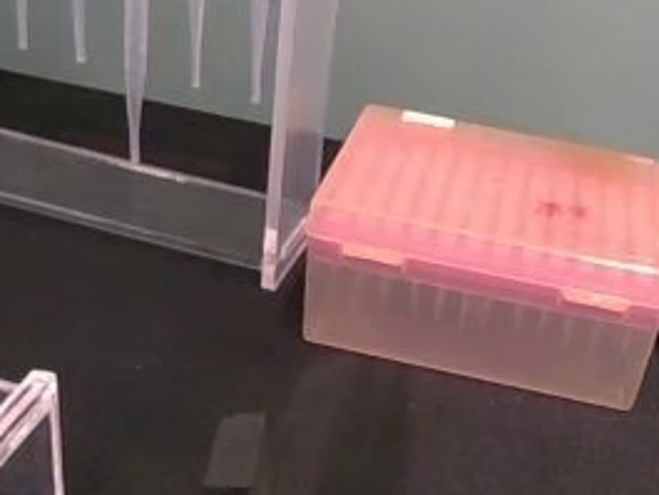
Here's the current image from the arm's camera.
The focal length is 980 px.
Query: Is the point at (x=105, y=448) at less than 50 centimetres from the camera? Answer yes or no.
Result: Yes
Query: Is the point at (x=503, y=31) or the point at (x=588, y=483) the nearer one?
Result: The point at (x=588, y=483)
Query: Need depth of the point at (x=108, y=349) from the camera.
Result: Approx. 32.3 centimetres
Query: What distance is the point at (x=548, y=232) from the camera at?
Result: Approx. 30.6 centimetres
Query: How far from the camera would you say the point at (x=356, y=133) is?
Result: Approx. 35.2 centimetres
